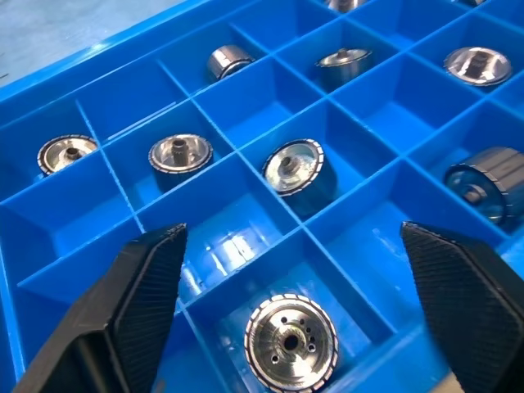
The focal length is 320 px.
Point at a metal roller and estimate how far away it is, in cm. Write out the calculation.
Location: (290, 337)
Endpoints: (245, 344), (337, 341)
Span in pixels = √((337 − 245)² + (344 − 341)²) = 92 px
Real span ≈ 3.8 cm
Distance = focal length × real span / span in pixels = 320 × 3.8 / 92 = 13.2 cm
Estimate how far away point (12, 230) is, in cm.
15.6
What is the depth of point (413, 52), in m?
0.189
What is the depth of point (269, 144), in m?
0.170
